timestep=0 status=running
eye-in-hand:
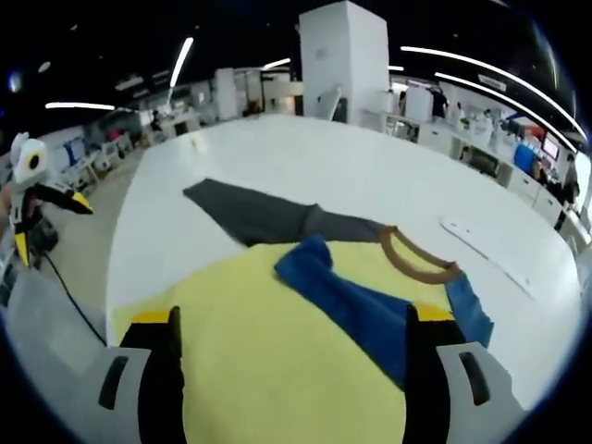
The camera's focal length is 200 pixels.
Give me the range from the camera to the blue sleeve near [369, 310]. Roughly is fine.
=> 0.18 meters
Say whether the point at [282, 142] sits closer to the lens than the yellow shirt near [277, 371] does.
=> Nope
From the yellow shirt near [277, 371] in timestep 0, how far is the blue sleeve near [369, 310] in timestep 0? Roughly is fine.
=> 0.11 meters
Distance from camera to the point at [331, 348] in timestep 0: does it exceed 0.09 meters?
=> Yep
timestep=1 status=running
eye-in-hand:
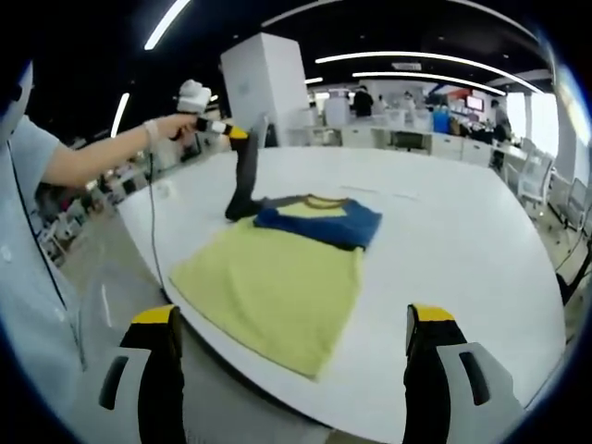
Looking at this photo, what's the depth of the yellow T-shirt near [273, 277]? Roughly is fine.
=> 0.34 meters
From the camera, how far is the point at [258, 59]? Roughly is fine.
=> 2.23 meters
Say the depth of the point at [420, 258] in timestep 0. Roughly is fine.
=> 0.24 meters
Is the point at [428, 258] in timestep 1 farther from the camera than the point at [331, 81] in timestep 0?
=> Nope
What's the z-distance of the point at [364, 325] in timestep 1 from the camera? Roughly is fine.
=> 0.23 meters
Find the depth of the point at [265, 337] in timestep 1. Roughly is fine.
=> 0.24 meters
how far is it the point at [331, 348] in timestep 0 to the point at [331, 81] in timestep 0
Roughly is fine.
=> 3.03 meters
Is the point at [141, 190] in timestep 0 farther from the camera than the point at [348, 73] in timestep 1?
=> Nope
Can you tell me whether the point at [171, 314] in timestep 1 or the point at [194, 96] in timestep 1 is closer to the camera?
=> The point at [171, 314] in timestep 1
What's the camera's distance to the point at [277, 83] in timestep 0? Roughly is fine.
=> 4.68 meters
